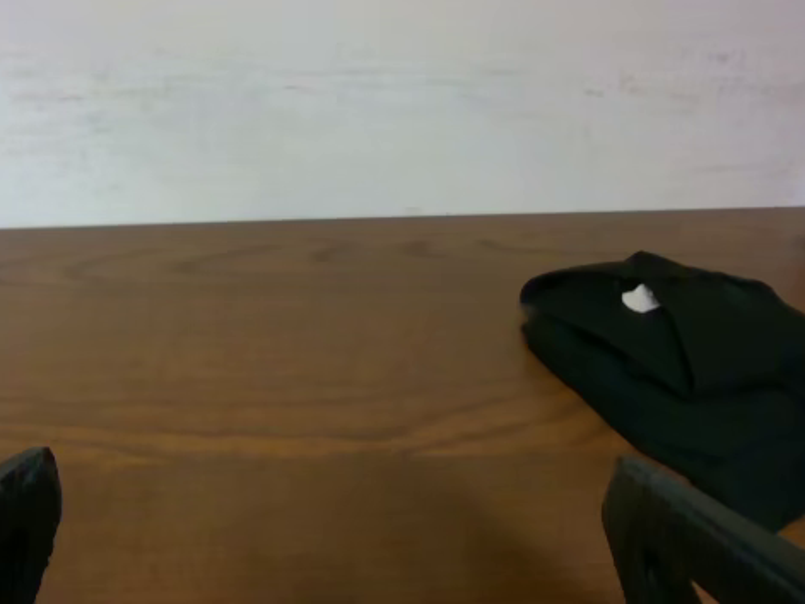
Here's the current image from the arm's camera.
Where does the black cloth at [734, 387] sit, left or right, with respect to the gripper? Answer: right
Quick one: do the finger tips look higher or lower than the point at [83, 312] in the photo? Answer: lower
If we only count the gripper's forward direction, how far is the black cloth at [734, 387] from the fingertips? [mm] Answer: 173 millimeters
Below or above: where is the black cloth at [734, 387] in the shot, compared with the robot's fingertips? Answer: above
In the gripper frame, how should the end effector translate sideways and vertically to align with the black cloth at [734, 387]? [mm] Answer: 211 millimeters to the right and 94 millimeters down
